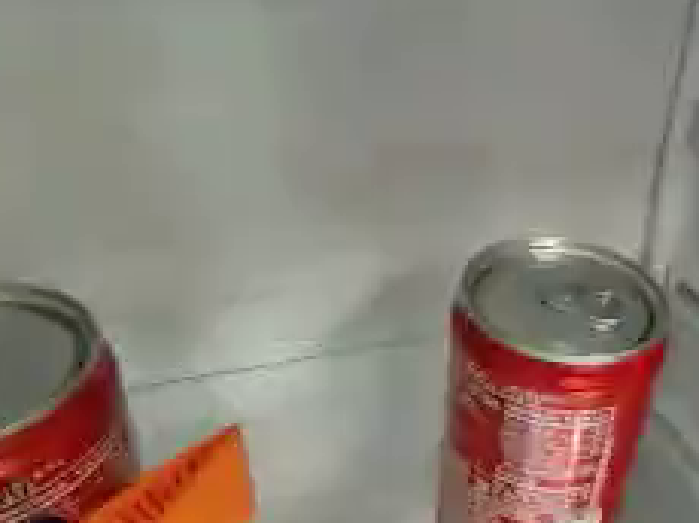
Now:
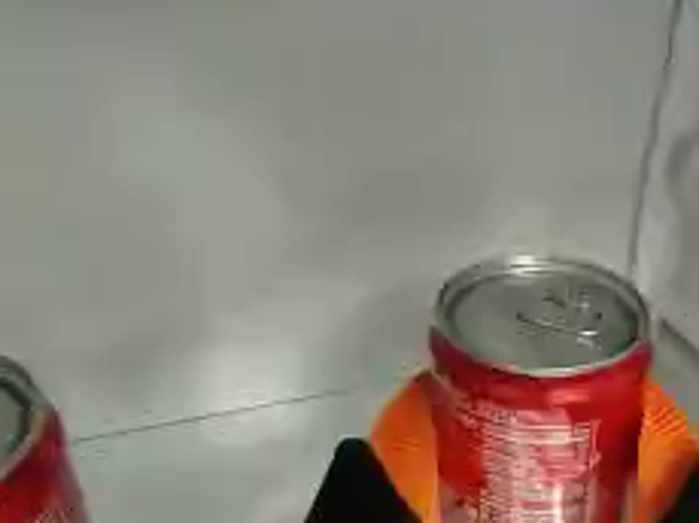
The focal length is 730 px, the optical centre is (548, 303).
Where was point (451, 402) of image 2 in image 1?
moved
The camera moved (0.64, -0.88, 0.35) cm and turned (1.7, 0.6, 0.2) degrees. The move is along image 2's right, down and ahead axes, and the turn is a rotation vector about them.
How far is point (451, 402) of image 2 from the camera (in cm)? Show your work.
Match in image 1: it moved, so can't triangulate
Depth ≈ 15.2 cm
